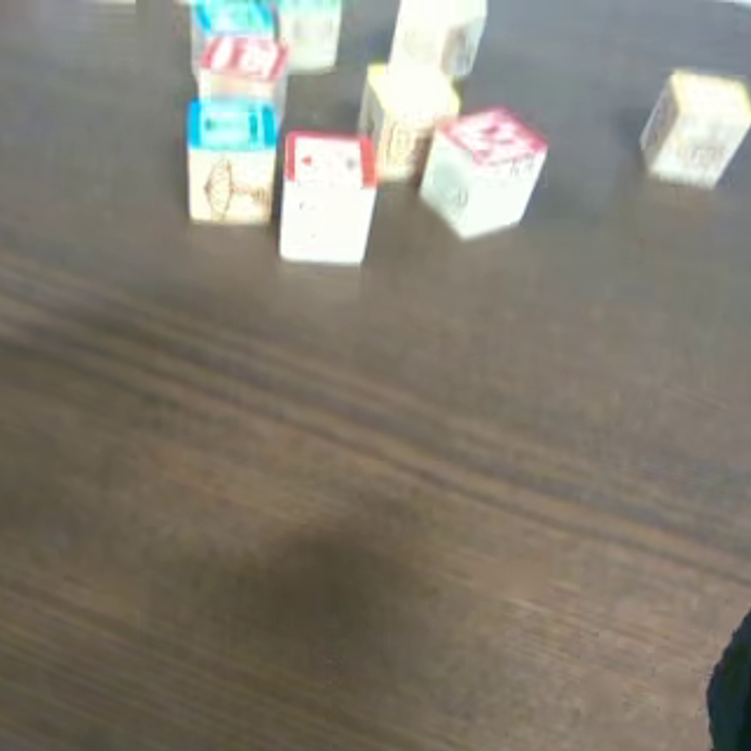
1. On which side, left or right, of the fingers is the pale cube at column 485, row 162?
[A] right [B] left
A
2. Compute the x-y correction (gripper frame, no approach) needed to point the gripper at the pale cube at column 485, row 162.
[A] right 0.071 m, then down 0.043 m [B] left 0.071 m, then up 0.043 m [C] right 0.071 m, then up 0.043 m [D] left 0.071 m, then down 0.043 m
C
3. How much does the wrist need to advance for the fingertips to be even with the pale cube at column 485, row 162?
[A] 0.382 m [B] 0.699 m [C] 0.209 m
C
